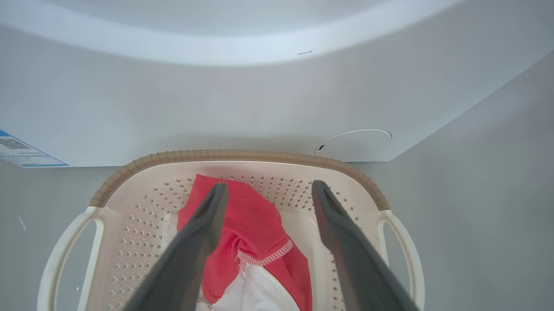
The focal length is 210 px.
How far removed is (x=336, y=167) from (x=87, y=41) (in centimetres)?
24.1

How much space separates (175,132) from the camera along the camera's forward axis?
0.854 ft

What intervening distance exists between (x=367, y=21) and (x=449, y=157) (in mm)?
511

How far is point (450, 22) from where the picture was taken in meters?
0.15

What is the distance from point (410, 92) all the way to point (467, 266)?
411 millimetres

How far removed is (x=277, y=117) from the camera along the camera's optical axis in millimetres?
252

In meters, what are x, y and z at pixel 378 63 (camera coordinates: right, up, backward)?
(0.091, 0.094, -0.186)

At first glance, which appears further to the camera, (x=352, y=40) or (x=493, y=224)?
(x=493, y=224)

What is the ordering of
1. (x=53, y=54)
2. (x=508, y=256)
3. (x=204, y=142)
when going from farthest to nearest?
1. (x=508, y=256)
2. (x=204, y=142)
3. (x=53, y=54)

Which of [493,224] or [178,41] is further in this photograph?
[493,224]

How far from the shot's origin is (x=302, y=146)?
331 mm

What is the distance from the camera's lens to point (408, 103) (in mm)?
250

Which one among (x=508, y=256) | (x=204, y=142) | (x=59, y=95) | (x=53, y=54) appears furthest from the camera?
(x=508, y=256)

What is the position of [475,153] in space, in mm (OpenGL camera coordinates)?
(506, 35, -518)

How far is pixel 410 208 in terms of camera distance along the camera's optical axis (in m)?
0.43

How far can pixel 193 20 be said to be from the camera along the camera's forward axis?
15.2cm

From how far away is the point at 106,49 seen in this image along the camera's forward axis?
0.15 metres

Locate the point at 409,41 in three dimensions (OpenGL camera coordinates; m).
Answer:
(0.107, 0.103, -0.166)

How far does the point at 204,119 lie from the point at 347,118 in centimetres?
17.6

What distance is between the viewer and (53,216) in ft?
0.97

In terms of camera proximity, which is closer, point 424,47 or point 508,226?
point 424,47

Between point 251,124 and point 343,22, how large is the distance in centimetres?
14.7

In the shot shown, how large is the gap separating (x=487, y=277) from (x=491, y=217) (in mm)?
142
